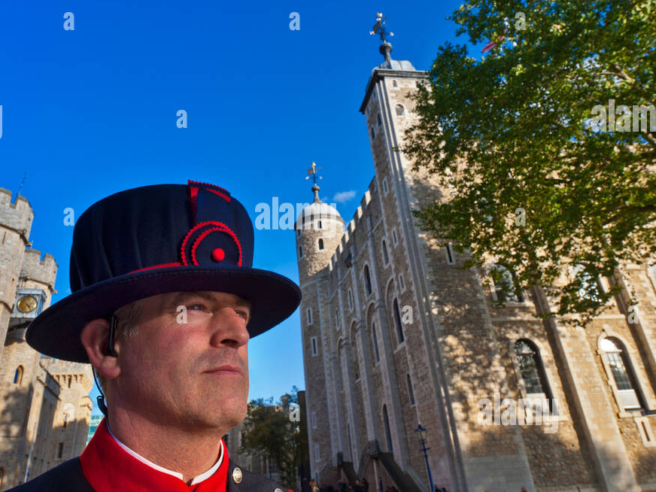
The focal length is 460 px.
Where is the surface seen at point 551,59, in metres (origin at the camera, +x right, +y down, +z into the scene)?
(5.93, -5.00, 12.95)

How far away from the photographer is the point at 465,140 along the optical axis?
15.5 m

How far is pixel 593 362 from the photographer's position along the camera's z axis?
20927mm

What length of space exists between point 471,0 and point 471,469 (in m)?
16.4

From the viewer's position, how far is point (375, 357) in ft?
89.1

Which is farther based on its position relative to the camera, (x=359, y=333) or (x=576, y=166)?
(x=359, y=333)

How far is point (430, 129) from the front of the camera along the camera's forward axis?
1719 cm

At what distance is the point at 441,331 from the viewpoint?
2009cm

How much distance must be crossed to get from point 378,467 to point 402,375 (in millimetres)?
5607

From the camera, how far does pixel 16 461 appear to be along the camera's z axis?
23004mm

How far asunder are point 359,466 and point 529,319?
13.5 m

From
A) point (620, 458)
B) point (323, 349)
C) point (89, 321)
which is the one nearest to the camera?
point (89, 321)

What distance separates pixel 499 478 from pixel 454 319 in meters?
6.29

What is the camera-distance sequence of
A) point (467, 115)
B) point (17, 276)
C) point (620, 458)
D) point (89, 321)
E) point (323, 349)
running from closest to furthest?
point (89, 321) < point (467, 115) < point (620, 458) < point (17, 276) < point (323, 349)

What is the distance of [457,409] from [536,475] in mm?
3930

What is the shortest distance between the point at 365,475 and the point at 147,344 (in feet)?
92.1

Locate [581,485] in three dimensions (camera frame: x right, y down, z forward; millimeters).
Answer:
(9846, 9364, 18691)

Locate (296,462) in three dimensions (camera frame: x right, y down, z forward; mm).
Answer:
(-2898, 19070, 40413)

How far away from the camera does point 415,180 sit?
23439 mm

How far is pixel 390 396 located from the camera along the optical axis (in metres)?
23.7

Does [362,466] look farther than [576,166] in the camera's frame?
Yes

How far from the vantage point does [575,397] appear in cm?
1996

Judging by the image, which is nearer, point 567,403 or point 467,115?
point 467,115
